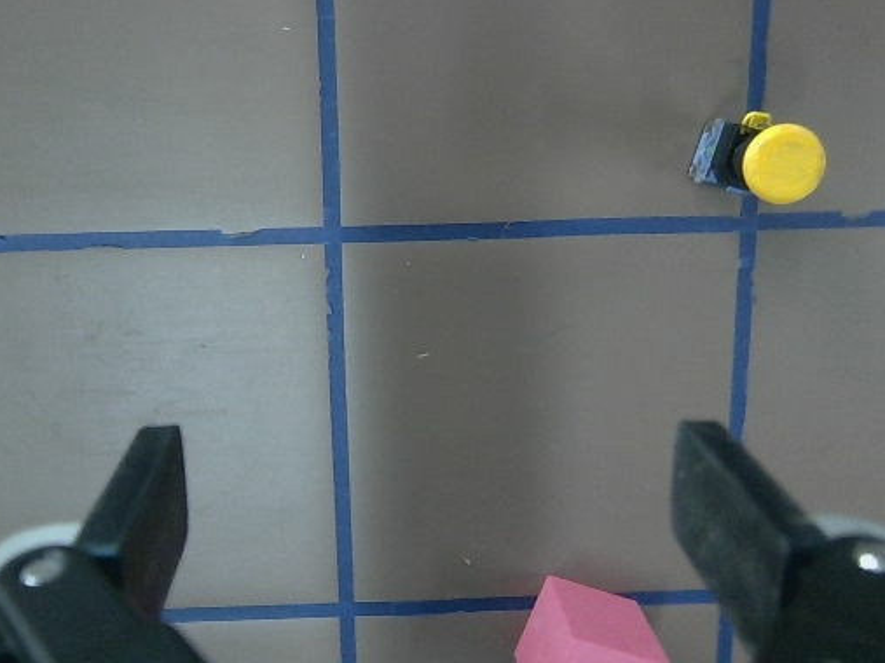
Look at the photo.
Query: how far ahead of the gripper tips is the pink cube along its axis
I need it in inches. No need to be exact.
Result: Roughly 10 in.
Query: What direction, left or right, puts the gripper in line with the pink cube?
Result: Right.
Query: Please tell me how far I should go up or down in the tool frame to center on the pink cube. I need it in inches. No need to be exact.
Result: Down by 9 in.
